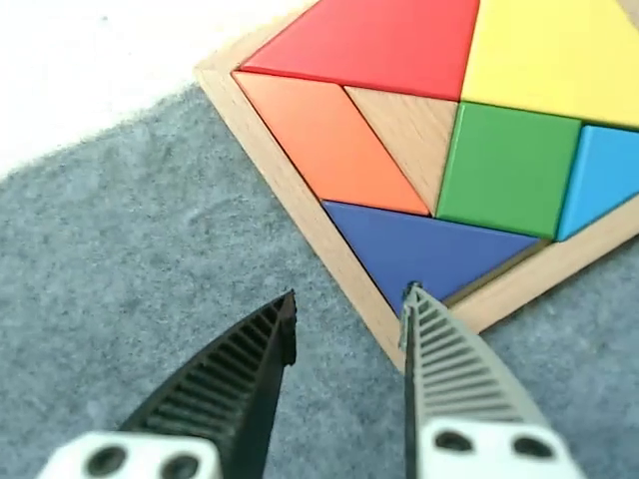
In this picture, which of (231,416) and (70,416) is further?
(70,416)

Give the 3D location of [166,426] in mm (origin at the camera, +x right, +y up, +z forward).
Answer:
(-27, -33, 81)

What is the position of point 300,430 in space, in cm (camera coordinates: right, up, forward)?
(-0.6, -6.6, 15.6)

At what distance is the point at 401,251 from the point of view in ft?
0.47

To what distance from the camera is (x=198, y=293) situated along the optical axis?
0.522 feet

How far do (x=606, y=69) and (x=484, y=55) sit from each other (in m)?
0.03

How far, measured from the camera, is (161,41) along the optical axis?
154 millimetres

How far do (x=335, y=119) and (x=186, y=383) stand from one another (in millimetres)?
88

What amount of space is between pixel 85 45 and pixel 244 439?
0.14 meters

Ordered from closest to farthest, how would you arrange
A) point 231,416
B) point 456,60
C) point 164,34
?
point 231,416 → point 456,60 → point 164,34

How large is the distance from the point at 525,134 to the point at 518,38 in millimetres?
27

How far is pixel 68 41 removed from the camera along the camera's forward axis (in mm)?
159

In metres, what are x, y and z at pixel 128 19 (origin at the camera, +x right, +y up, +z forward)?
(-0.065, 0.076, 0.155)

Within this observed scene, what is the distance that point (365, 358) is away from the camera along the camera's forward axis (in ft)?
0.50

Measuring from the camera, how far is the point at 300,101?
0.461 ft

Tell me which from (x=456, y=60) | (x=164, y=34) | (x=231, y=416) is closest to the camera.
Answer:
(x=231, y=416)

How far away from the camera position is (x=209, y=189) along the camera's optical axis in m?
0.16

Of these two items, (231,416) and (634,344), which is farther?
(634,344)

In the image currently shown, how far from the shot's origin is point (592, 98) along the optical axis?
0.13m

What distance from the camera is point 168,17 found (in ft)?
0.50

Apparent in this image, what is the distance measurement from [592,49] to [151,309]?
0.16 m

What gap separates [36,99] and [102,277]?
0.07 m

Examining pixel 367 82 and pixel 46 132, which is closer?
pixel 367 82
